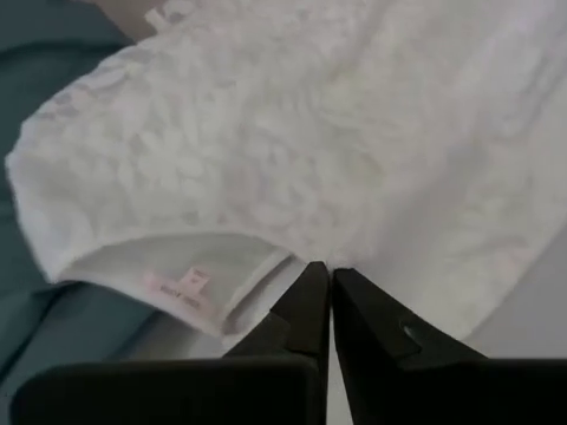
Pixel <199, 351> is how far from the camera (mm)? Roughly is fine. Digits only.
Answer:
258
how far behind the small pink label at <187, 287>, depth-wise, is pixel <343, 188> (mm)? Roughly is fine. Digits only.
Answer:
39
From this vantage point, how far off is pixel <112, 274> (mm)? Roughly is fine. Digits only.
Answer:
211
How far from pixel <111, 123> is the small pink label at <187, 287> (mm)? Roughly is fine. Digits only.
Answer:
107
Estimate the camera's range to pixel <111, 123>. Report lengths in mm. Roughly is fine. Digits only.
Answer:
228
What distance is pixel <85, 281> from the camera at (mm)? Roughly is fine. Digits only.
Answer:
208
